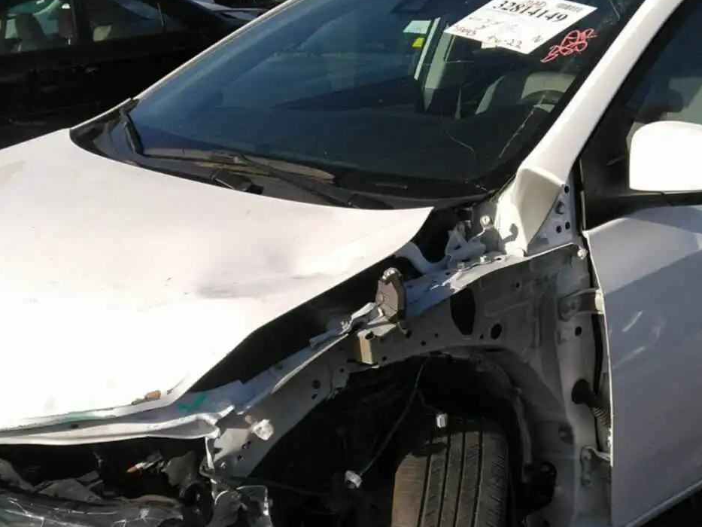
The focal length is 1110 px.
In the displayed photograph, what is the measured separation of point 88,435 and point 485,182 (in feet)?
3.30

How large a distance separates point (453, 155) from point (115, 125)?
132cm

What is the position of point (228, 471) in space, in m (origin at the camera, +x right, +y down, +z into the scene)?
(-0.22, 0.37, 1.99)

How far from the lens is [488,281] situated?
2.29 meters

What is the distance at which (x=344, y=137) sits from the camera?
9.32 feet

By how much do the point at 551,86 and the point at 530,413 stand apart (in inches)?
30.7

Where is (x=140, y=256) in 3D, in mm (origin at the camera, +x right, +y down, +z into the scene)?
(-433, -13, 2323)

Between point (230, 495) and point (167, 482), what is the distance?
166 millimetres

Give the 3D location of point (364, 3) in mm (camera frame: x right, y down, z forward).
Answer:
(44, -795, 3498)

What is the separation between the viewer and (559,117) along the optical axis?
8.36 ft

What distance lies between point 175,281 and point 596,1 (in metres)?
1.36

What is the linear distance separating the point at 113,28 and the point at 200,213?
21.6 ft

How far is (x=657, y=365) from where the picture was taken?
2.53m

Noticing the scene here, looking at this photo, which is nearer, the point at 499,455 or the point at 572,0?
the point at 499,455

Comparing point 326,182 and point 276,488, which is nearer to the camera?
point 276,488

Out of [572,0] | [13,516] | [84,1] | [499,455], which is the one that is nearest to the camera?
[13,516]

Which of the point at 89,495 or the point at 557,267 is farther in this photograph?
the point at 557,267

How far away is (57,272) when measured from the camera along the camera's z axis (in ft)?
7.54

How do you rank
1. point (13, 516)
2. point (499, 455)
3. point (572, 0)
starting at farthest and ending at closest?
point (572, 0)
point (499, 455)
point (13, 516)

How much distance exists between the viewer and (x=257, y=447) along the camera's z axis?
6.58ft

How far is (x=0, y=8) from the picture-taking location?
837 cm

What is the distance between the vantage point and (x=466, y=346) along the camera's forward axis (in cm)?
229

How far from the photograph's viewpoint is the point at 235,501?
1.99 m
